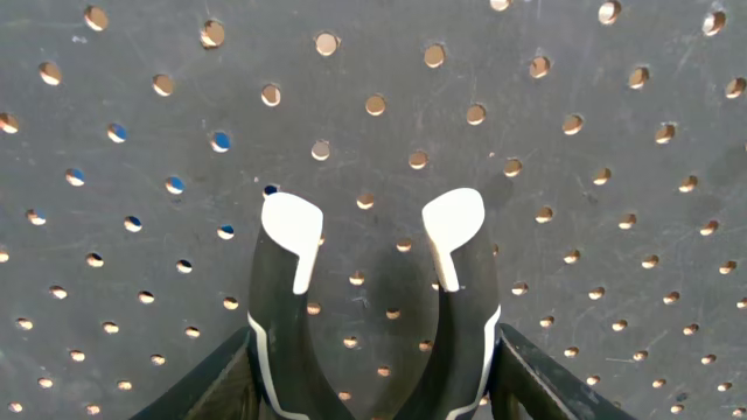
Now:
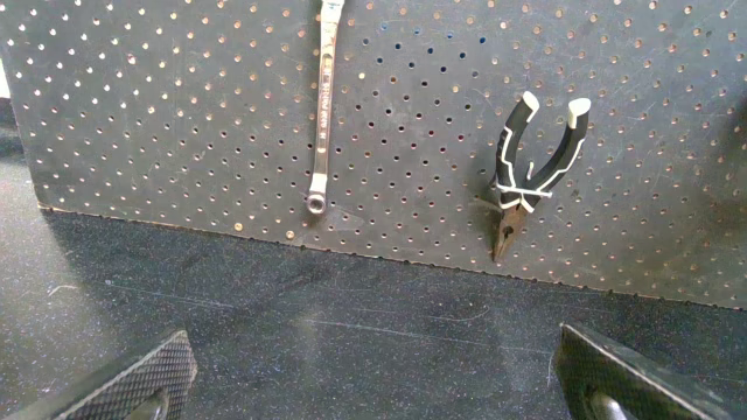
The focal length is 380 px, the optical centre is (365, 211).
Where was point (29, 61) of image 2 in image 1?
out of view
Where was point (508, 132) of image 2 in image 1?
out of view
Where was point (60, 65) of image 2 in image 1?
out of view
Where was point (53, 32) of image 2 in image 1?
out of view
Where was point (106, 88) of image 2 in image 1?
out of view
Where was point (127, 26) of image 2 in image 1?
out of view
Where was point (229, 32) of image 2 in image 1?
out of view
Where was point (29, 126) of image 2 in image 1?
out of view
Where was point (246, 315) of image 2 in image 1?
out of view
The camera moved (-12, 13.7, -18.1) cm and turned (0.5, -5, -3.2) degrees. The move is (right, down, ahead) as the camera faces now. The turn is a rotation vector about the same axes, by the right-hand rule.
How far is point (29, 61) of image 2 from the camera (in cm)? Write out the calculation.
Same point in image 1: out of view, so can't triangulate
Depth by eye: about 32.1 cm
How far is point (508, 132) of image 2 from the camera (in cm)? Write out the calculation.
Same point in image 1: out of view, so can't triangulate
Depth by eye: about 28.2 cm
